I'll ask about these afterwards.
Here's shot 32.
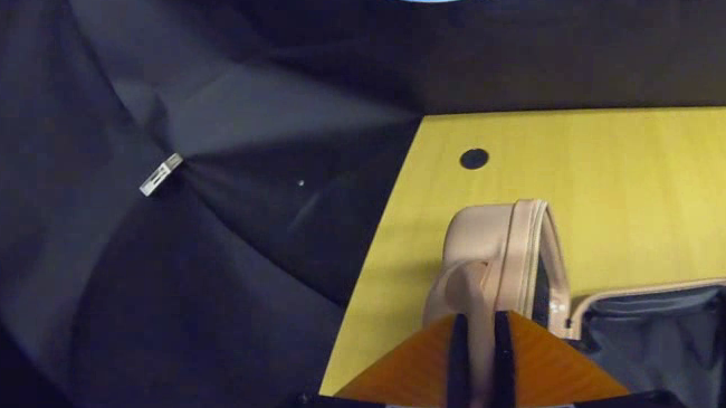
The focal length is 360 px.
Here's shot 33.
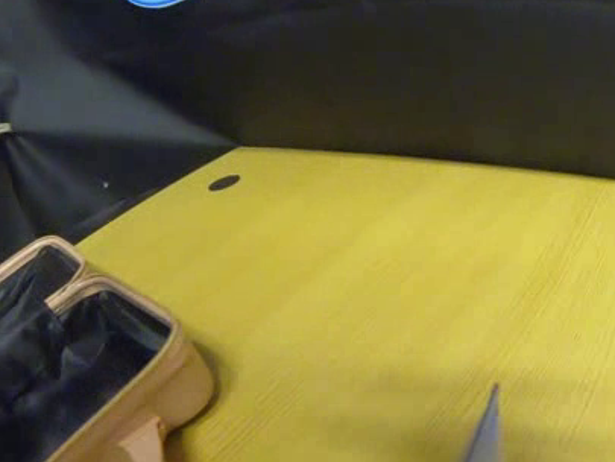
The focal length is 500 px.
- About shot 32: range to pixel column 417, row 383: 0.098 meters
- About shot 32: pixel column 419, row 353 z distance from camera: 0.117 meters
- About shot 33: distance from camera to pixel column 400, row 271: 0.433 meters
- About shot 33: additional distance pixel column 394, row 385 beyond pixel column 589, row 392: 0.067 meters
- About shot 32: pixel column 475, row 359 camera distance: 0.114 meters
